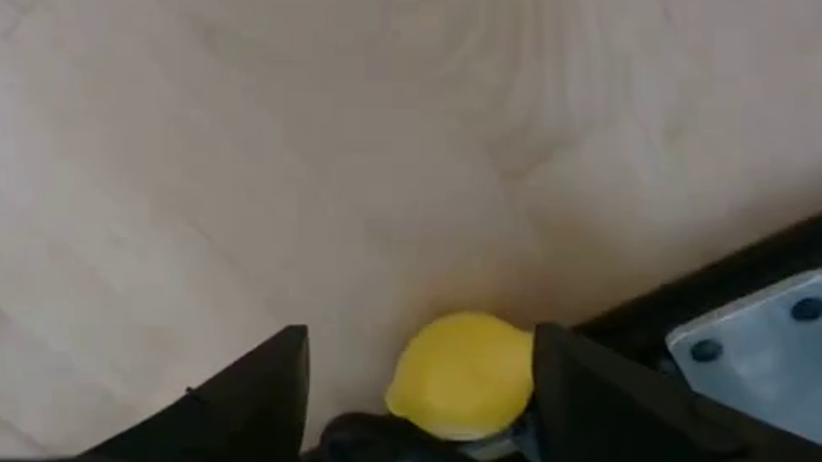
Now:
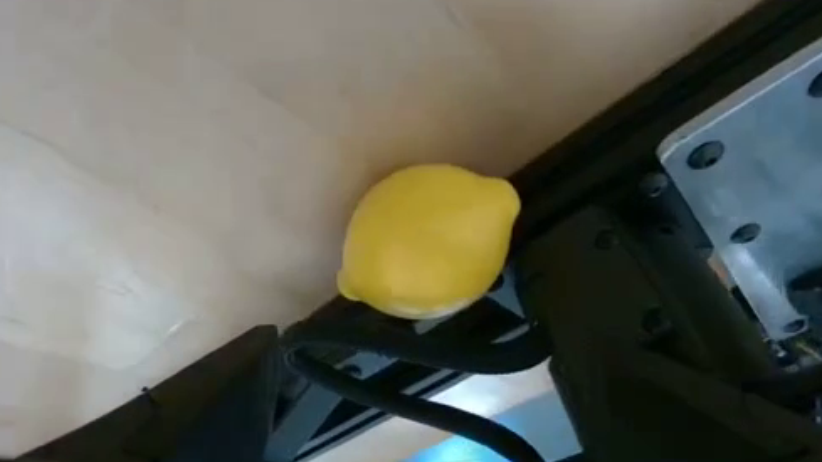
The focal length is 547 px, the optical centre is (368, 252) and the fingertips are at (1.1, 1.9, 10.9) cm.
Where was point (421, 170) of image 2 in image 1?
[469, 317]
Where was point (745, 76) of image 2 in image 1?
[739, 293]
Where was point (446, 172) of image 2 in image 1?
[489, 321]
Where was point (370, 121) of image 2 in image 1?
[438, 269]
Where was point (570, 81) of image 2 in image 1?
[602, 274]
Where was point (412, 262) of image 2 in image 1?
[451, 388]
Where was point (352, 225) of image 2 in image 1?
[409, 348]
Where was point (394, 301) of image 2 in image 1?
[431, 418]
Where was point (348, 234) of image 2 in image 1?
[402, 357]
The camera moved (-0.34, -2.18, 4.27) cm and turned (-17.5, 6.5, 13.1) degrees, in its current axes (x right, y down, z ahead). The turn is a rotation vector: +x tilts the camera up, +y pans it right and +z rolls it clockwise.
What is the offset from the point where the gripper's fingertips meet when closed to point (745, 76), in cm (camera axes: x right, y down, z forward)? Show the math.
Same point in image 1: (739, 293)
Lens distortion: small
Corrected for the turn = (739, 293) rotated by (17.5, -6.5, -13.1) degrees = (650, 50)
Parallax in x = 650 - 745 = -95 px
Pixels from centre = 650 - 368 = 282 px
Depth = (focal length × move right - pixels from centre × move ahead) / parallax = (547 × (-0.34) - 282 × 4.27) / (-95) = (-185.98 - 1204.14) / (-95) = -1390.12 / (-95) = 14.6 cm
Right of the camera ≈ 10.2 cm
Down from the camera ≈ -4.8 cm
Offset = (right, down, depth) - fingertips = (10.2, -4.8, 14.6) - (1.1, 1.9, 10.9) = (9.1, -6.7, 3.7) cm
Is that point where the fingertips would close? no
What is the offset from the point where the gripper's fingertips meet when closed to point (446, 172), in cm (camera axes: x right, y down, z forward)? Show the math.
Same point in image 1: (489, 321)
Lens distortion: small
Corrected for the turn = (489, 321) rotated by (17.5, -6.5, -13.1) degrees = (420, 132)
Parallax in y = 132 - 172 = -40 px
Pixels from centre = 132 - 252 = -120 px
Depth = (focal length × move down - pixels from centre × move ahead) / parallax = (547 × (-2.18) - (-120) × 4.27) / (-40) = (-1192.46 - (-512.4)) / (-40) = -680.06 / (-40) = 17.0 cm
Right of the camera = (x - centre x) × depth / focal length = (446 - 368) × 17.0 / 547 = 2.4 cm
Down from the camera = (y - centre y) × depth / focal length = (172 - 252) × 17.0 / 547 = -2.5 cm
Offset = (right, down, depth) - fingertips = (2.4, -2.5, 17.0) - (1.1, 1.9, 10.9) = (1.3, -4.4, 6.1) cm
Is that point where the fingertips would close? no
